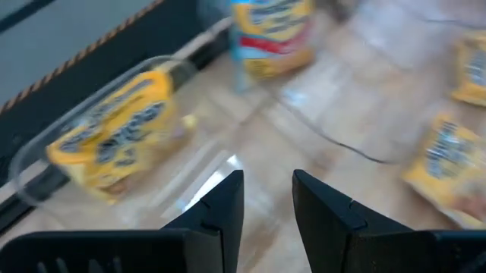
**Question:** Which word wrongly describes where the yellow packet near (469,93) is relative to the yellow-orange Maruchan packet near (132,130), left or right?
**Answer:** left

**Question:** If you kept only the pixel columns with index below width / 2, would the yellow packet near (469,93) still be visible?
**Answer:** no

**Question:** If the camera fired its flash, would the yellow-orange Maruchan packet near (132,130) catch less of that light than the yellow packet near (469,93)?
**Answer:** no

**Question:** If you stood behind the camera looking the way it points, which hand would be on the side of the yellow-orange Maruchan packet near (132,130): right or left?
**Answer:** left

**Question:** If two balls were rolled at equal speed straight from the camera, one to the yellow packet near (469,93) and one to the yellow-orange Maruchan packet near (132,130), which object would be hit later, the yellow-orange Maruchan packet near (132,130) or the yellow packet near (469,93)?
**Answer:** the yellow packet

